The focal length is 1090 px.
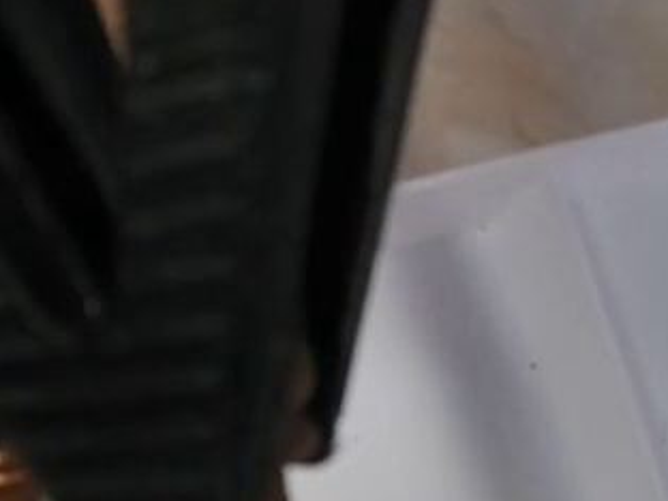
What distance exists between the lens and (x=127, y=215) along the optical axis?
0.212 feet

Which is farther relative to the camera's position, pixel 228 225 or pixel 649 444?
pixel 649 444

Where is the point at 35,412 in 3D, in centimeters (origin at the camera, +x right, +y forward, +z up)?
(-2.0, 7.2, -1.1)

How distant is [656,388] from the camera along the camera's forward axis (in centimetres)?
22.0

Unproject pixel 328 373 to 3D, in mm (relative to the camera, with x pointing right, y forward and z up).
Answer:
(0, 83, -9)

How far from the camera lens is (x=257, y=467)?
7.1 cm

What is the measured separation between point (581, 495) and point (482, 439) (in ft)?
0.075

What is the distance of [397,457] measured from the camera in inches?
8.12

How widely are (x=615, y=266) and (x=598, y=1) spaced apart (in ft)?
0.206

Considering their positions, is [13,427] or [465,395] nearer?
[13,427]

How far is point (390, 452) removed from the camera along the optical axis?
20.6cm

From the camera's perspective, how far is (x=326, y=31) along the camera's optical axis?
0.063m

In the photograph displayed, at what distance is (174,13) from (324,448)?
39mm

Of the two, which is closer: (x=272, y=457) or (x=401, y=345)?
(x=272, y=457)

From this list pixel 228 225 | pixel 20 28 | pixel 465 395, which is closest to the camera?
pixel 228 225

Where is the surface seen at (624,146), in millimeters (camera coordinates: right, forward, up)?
(54, 202, 19)

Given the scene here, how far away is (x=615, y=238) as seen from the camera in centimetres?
22.8

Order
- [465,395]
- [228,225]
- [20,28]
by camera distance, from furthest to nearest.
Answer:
[465,395], [20,28], [228,225]

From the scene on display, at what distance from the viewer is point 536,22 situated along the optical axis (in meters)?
0.240

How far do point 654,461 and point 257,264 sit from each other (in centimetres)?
17.2

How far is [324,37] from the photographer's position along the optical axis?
0.207 ft

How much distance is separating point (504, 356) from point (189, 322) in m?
0.157
